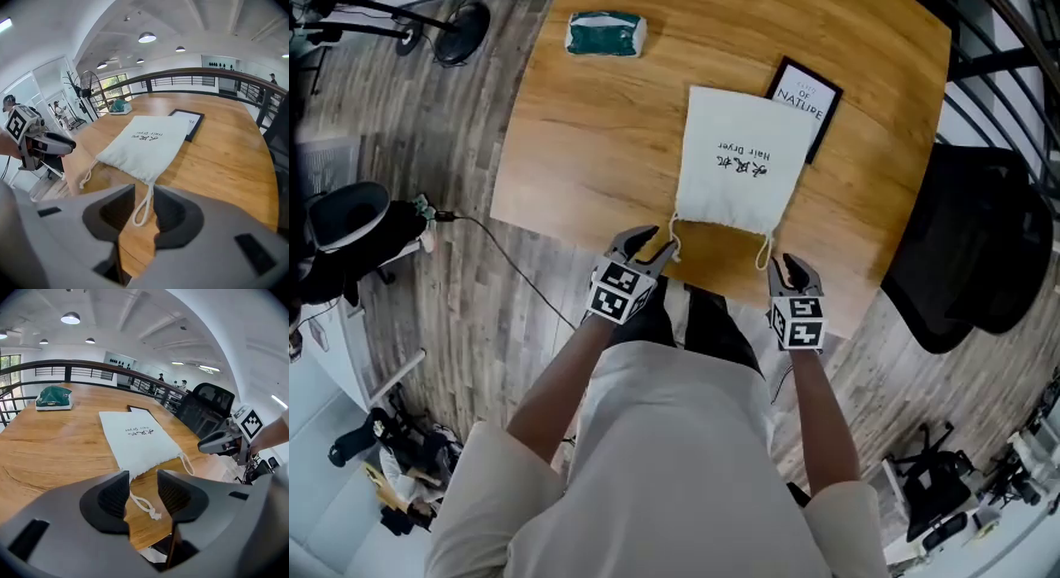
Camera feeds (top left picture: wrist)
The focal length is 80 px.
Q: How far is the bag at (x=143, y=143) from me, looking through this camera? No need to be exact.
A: 26 centimeters
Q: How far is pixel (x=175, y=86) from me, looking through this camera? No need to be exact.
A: 548 centimeters
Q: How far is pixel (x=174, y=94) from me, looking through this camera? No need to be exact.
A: 69 centimeters
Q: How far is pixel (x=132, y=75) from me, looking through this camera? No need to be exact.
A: 619 centimeters
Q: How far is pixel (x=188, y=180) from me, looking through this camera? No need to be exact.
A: 17 centimeters
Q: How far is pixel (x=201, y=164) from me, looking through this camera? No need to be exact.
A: 19 centimeters
